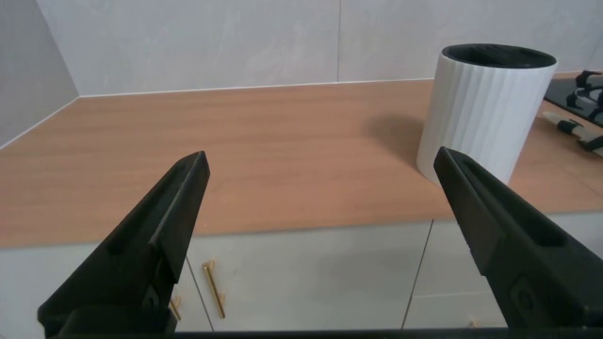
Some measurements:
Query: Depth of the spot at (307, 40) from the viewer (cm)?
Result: 86.2 cm
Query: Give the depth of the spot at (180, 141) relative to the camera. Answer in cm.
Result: 64.9 cm
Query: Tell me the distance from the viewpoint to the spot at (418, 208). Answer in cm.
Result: 45.6 cm
